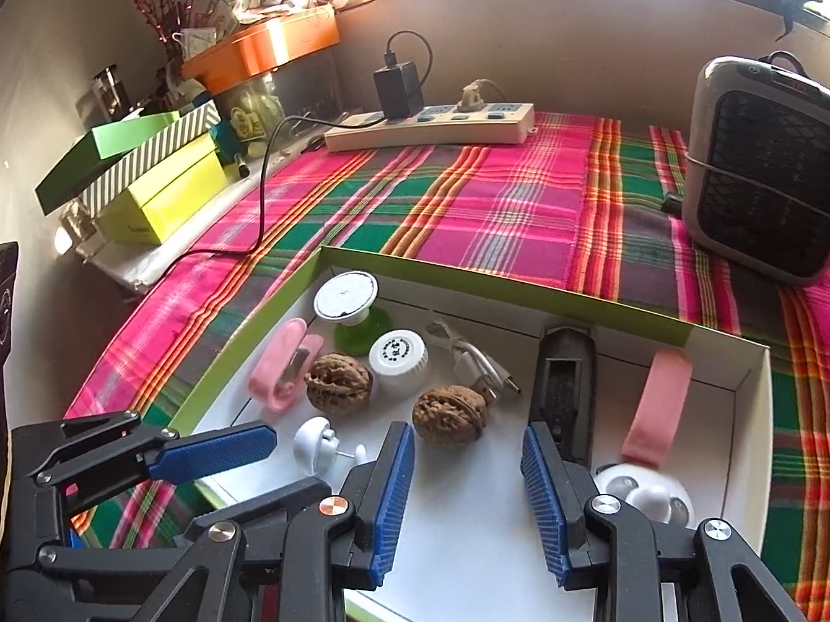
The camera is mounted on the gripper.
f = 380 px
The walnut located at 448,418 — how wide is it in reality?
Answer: I'd estimate 0.028 metres.
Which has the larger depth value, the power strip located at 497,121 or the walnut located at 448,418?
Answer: The power strip, it's more distant.
